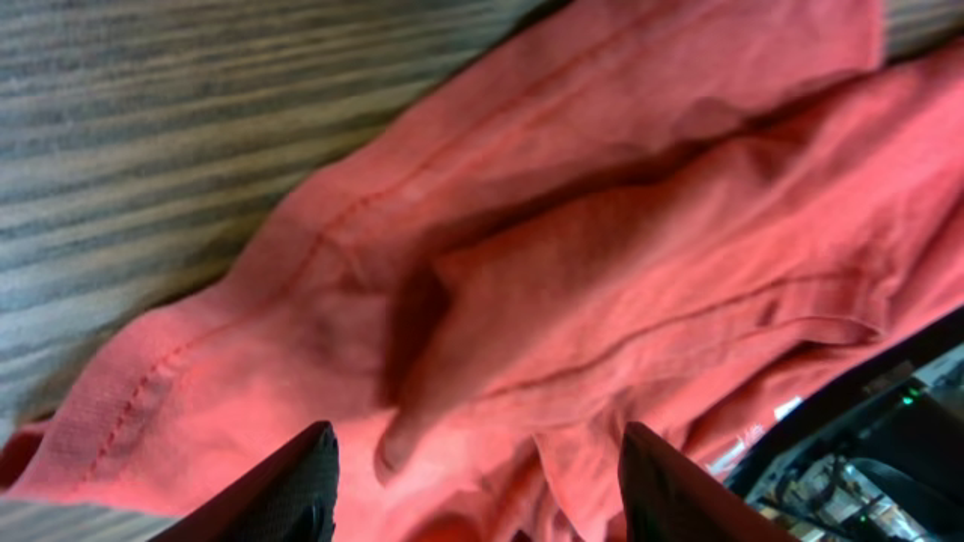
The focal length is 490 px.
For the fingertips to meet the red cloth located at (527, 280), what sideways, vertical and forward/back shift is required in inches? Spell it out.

right by zero inches, up by one inch, forward by one inch

